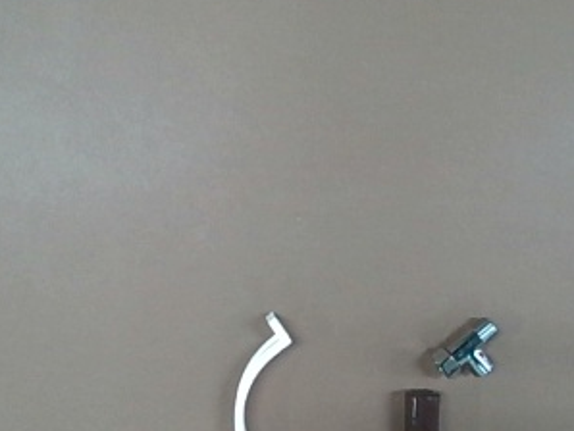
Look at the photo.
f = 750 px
Q: Estimate depth: point (228, 81).
[A] 261.6 centimetres [B] 128.4 centimetres [C] 532.7 centimetres [D] 63.1 centimetres
A: D
Q: the depth at point (461, 149)?
[A] 102.4 centimetres [B] 63.7 centimetres
A: B
Q: how far is it point (29, 147) to point (461, 149)
[A] 36.0 centimetres [B] 19.6 centimetres
A: A
Q: Judge whether point (29, 147) lies more than 110 centimetres away from the camera.
[A] No [B] Yes
A: A
Q: i need the depth for point (393, 295)
[A] 103.2 centimetres [B] 63.5 centimetres
A: B
Q: Estimate the real-world distance between point (139, 118) and point (228, 81).
[A] 4.2 centimetres [B] 7.9 centimetres
A: B
Q: Guess how far point (139, 118) is from the lens.
[A] 62.8 centimetres [B] 112.3 centimetres [C] 35.1 centimetres
A: A
Q: distance camera point (10, 29)
[A] 127.2 centimetres [B] 62.5 centimetres
A: B
